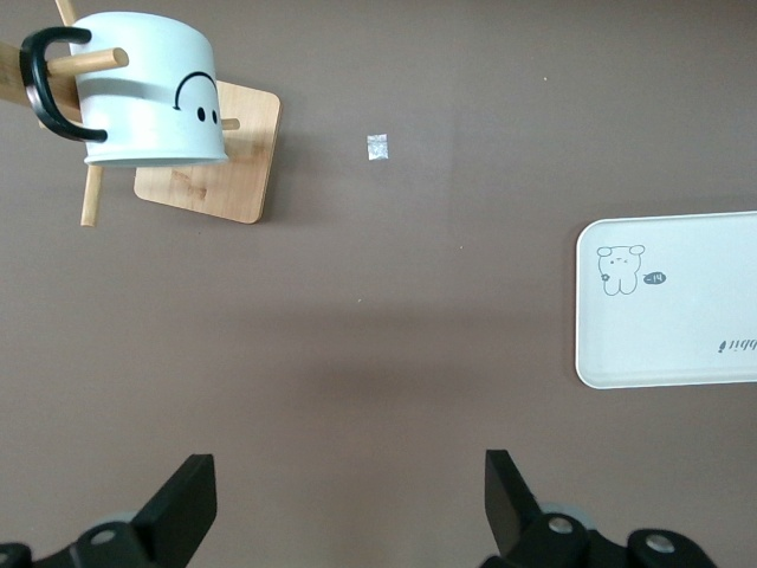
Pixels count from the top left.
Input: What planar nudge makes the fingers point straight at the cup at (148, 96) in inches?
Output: left by 5.4, up by 6.8
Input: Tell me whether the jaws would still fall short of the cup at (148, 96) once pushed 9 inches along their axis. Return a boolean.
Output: False
